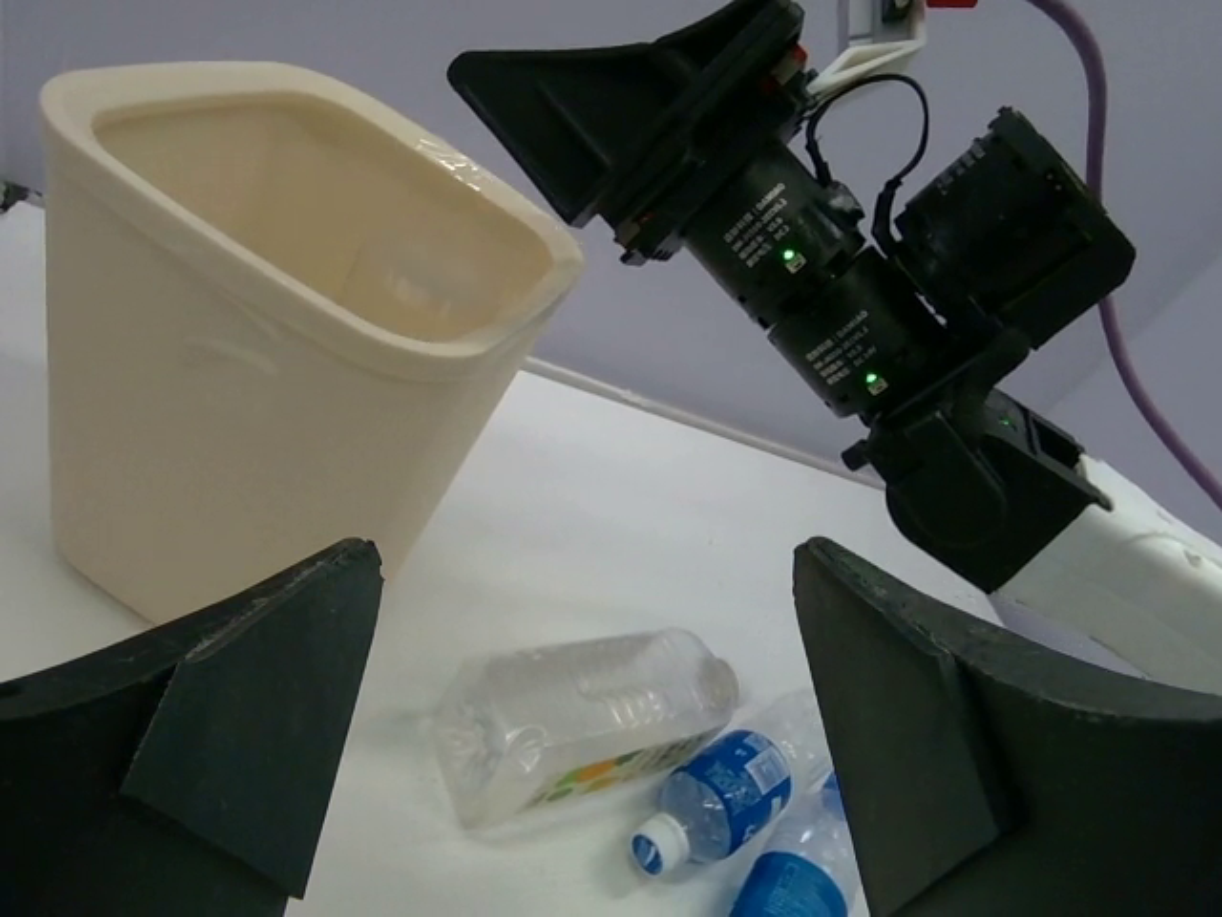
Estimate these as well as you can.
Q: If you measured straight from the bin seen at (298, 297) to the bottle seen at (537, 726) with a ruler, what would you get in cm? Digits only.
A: 26.1
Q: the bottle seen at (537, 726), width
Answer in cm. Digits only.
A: 8.7
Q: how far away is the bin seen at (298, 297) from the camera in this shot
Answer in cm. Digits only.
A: 26.3
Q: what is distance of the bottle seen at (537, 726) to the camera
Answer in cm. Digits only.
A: 41.2
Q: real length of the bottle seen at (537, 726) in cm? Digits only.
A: 21.0
